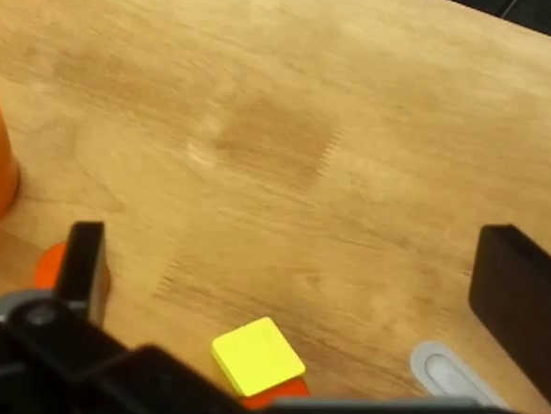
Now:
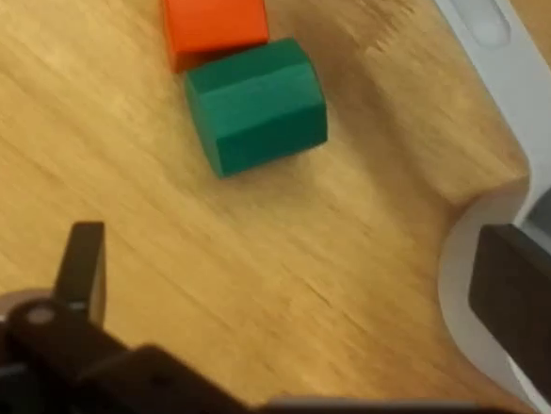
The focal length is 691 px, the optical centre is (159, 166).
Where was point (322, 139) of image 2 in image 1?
out of view
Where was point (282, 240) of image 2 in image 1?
out of view
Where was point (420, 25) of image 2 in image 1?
hidden
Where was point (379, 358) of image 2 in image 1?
out of view
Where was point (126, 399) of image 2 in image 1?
on the gripper
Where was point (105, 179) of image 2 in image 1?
out of view
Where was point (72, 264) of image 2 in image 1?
on the gripper
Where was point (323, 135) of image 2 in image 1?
out of view
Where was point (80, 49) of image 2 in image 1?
out of view
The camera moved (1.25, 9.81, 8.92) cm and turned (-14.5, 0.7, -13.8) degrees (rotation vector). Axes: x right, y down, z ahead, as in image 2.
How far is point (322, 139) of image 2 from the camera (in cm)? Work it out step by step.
Match in image 1: out of view, so can't triangulate
Estimated depth ≈ 22.6 cm
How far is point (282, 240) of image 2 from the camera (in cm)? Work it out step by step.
Match in image 1: out of view, so can't triangulate
Estimated depth ≈ 25.2 cm
